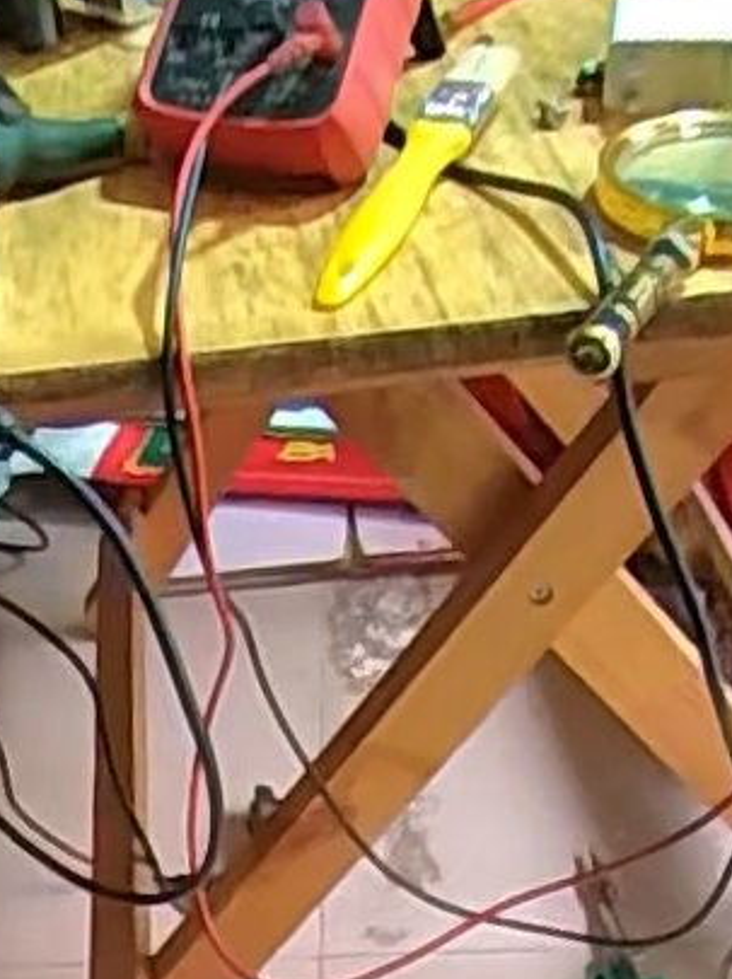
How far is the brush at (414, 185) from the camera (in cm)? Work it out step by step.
Opposite edges: (503, 43), (326, 313)
Actual size across the view ≈ 11.4 cm
Size in the image = √((503 − 326)² + (313 − 43)²) = 323 px
Focal length ≈ 1500 px
Depth = focal length × actual size / size in the image = 1500 × 11.4 / 323 = 52.9 cm
